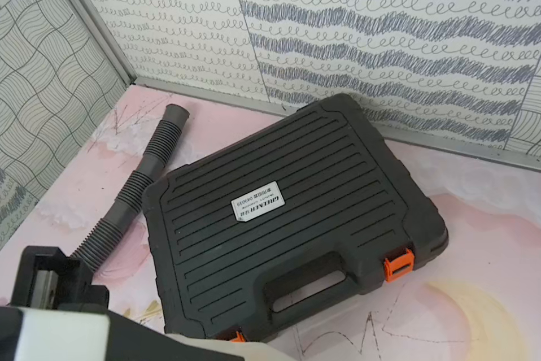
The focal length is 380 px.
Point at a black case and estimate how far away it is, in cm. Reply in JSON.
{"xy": [354, 213], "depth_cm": 48.6}
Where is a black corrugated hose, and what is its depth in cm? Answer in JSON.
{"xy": [106, 234], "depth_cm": 62.3}
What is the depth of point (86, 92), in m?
0.862
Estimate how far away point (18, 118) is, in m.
0.746
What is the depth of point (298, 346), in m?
0.494
